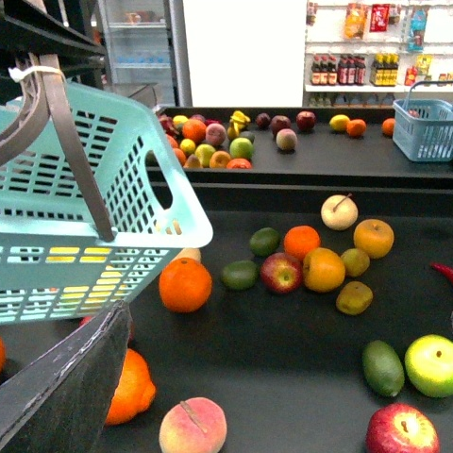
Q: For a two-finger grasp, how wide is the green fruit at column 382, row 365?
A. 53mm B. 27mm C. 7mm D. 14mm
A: A
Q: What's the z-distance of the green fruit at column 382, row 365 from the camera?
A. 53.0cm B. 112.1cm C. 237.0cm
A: A
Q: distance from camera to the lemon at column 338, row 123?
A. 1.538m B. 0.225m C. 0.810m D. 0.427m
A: A
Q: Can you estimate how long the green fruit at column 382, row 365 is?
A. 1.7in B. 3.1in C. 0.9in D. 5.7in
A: B
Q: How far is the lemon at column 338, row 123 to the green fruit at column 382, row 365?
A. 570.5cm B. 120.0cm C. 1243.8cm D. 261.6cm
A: B
